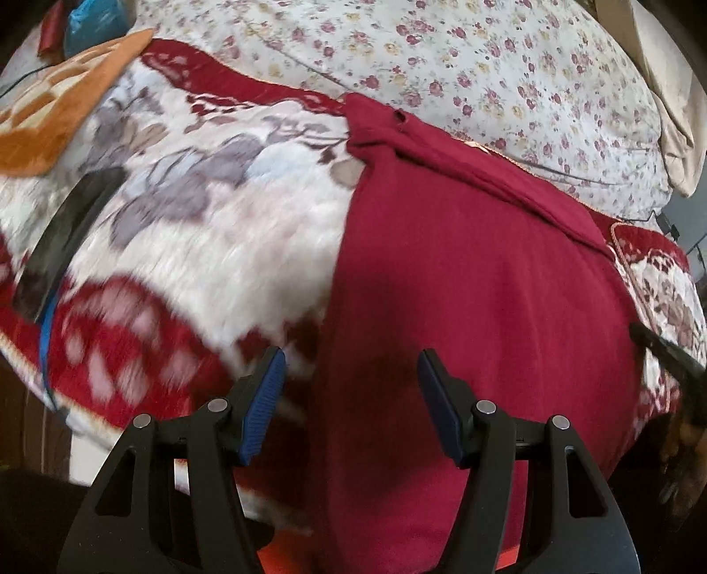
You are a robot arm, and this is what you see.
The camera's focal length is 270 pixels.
What is the distance between the camera and the red-and-white floral blanket at [212, 230] (centimeters)? Tell me briefly.
=> It's roughly 14.8 cm from the lens.
Does the camera see the surface at [361, 315] at a greater distance than the surface at [438, 277]? Yes or no?
=> No
The surface at [324, 362] — depth (centimeters)? Tell me briefly.
=> Approximately 12.1 cm.
The surface at [169, 183] is further than the surface at [224, 390] by how much (centimeters)? Tell me briefly.
=> Around 5.1 cm deeper.
What distance separates the surface at [345, 189] from the camera (centimeters)? Tell me briefly.
=> Depth: 19.3 cm.
